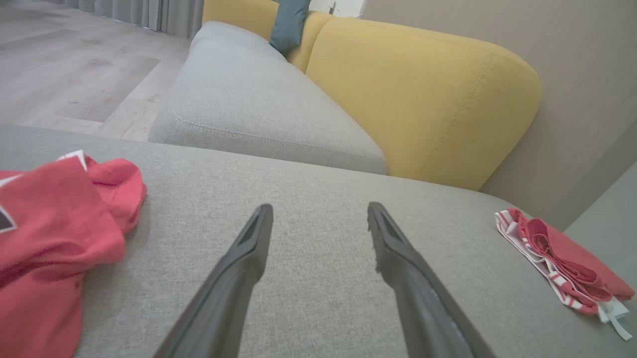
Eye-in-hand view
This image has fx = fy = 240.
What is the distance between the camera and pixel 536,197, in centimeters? 65.7 centimeters.
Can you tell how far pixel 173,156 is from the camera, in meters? 0.284 meters.
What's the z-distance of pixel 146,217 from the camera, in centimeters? 18.9 centimeters.
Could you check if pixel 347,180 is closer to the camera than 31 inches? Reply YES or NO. YES.
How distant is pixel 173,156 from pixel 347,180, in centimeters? 23.3 centimeters.
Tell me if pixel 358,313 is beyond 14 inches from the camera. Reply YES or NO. NO.
